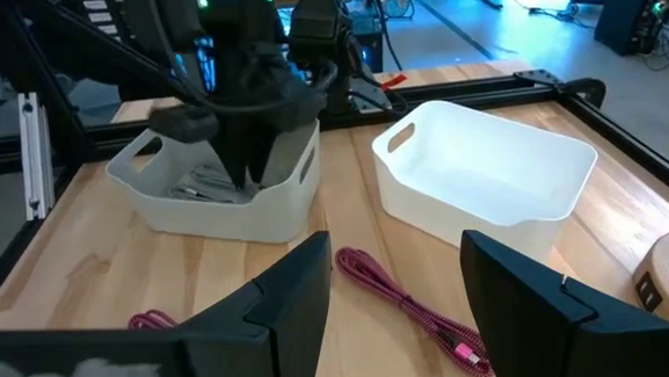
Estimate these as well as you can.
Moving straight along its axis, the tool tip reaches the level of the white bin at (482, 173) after 0.338 meters.
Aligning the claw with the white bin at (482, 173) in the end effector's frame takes 0.127 meters to the right and 0.090 meters down.
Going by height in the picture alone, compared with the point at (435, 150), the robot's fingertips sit lower.
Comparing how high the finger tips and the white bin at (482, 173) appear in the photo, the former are lower.
